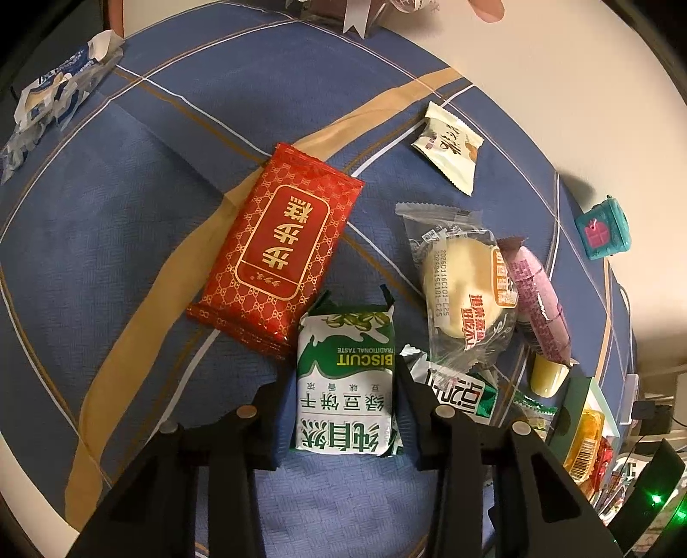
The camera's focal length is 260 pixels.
Q: Tell me the distance from the viewpoint to the green biscuit pack @ (346, 386). I need it in cm.
A: 10.1cm
Q: How far back from the lens is the point at (281, 240) in cm?
A: 12.6cm
Q: If you measured from the camera, would the point at (314, 442) or the point at (276, 201) be closer?
A: The point at (314, 442)
Q: If I'm looking through this camera, how far away is the point at (386, 372) in cm?
A: 10.0cm
